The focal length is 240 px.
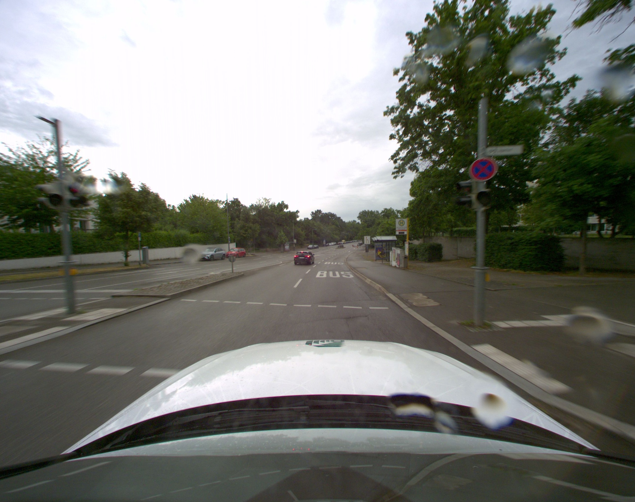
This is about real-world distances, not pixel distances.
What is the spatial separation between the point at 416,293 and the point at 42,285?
15.6 m

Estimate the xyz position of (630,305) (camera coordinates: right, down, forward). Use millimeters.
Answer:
(6599, 1147, 4926)

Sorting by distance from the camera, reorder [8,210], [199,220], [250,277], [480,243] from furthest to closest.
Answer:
1. [199,220]
2. [8,210]
3. [480,243]
4. [250,277]

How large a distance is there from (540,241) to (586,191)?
247cm

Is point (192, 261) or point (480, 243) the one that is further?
point (192, 261)

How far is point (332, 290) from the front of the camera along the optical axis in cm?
895

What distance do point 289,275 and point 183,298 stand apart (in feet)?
23.1

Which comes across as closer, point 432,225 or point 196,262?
point 432,225

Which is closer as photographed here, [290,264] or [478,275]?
[478,275]

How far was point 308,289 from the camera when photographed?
912cm

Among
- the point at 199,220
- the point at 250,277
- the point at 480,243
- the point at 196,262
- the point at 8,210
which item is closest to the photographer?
the point at 250,277

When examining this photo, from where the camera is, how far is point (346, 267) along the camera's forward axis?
69.5 ft

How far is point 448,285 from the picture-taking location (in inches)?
337

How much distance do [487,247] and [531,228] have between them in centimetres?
272

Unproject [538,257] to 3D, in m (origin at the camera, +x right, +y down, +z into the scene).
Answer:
(9.83, 0.30, 10.47)

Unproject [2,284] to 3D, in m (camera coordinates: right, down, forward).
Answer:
(-14.95, 1.59, 11.60)

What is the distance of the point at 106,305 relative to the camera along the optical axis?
20.5ft

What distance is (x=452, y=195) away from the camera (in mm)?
15906

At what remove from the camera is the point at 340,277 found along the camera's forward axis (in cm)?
1325

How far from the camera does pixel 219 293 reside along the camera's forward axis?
8.19 m

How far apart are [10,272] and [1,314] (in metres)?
15.4

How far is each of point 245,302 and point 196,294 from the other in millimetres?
2154

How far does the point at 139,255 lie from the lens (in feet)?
90.4
